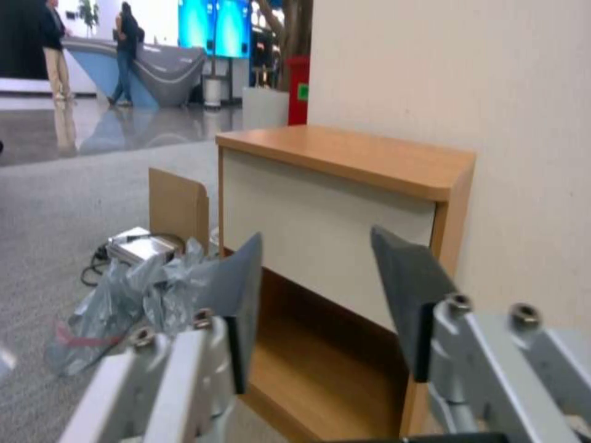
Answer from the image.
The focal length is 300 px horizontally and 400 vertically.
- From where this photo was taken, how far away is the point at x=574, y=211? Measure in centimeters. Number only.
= 56.1
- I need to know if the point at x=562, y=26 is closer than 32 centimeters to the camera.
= no
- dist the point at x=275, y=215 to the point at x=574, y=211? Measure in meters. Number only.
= 0.566
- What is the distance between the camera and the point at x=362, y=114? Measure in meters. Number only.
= 0.747
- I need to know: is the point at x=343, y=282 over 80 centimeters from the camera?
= no
